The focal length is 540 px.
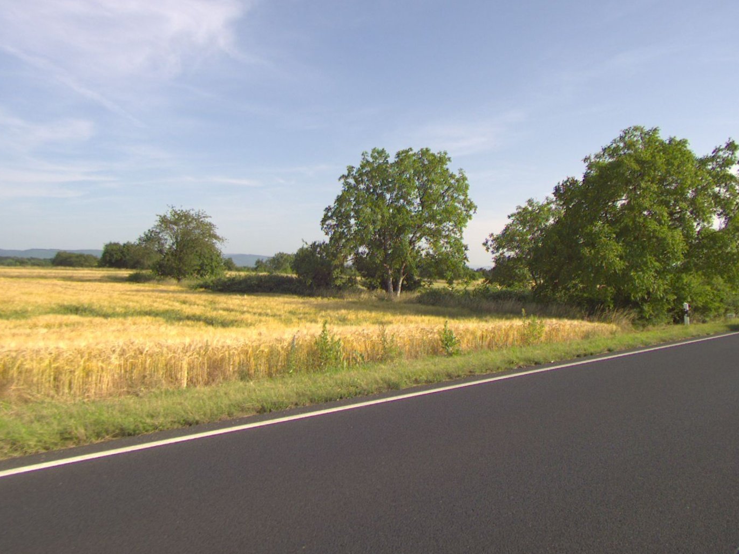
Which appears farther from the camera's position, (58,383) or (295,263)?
(295,263)

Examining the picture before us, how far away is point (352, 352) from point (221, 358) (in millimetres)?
3298

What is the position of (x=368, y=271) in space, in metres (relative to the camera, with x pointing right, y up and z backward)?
(-0.11, 0.47, -48.23)

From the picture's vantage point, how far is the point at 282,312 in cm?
2476

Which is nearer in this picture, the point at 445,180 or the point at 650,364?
the point at 650,364

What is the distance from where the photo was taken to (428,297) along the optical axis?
32.8 meters

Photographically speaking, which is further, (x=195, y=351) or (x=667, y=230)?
(x=667, y=230)

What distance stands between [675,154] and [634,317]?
735 centimetres

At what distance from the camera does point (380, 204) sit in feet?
114

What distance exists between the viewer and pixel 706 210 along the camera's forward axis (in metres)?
25.8

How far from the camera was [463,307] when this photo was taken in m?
29.2

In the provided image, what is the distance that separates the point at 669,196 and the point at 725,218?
3270 mm

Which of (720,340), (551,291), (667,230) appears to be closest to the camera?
(720,340)

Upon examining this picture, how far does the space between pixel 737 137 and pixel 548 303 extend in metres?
11.5

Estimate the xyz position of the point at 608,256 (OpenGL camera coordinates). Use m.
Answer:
(10.33, 0.84, -24.34)

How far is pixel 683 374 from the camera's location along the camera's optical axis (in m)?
9.60

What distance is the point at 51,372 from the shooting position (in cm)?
784

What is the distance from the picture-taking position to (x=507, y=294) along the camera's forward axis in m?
33.7

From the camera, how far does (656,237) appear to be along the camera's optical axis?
79.7 ft

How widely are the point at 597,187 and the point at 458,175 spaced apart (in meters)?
14.9

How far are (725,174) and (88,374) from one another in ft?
92.6

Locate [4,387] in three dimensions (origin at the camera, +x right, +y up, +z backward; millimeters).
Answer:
(-5207, -1517, -7229)

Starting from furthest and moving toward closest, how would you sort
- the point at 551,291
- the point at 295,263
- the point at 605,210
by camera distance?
the point at 295,263
the point at 551,291
the point at 605,210
